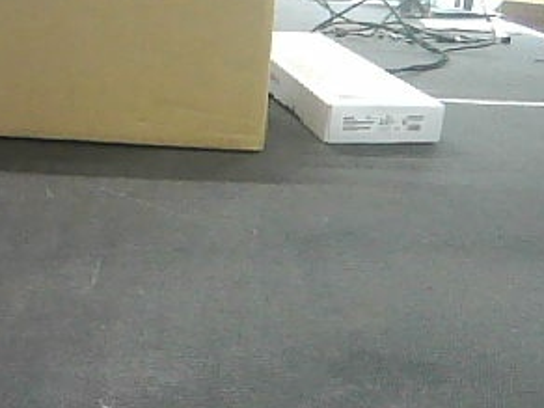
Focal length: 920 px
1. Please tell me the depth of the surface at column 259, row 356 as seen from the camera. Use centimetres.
54.2 cm
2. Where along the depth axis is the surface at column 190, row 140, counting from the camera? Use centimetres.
99.2 cm
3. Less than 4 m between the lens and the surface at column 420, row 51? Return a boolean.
true
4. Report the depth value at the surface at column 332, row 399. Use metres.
0.502 m
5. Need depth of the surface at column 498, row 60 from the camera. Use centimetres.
176.6 cm
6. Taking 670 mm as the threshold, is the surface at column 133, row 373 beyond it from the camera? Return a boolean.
false
